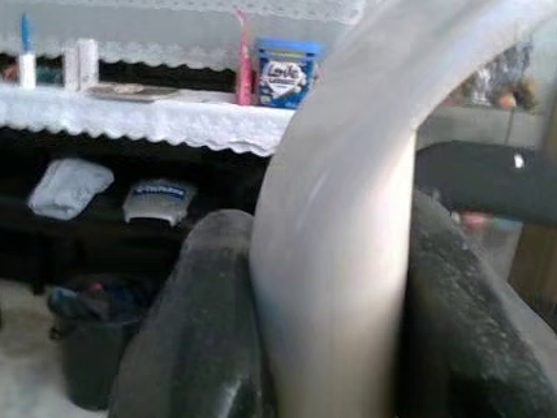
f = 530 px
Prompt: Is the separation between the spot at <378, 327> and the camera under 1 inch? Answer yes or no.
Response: No.

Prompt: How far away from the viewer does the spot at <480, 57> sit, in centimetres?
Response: Roughly 8.1 centimetres.

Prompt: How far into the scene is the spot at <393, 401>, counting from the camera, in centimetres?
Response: Roughly 7.3 centimetres.

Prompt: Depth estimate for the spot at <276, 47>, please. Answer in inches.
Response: Roughly 50.9 inches.

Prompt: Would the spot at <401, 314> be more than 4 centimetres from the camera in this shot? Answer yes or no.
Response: Yes.

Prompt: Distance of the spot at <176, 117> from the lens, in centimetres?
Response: Roughly 130.3 centimetres.

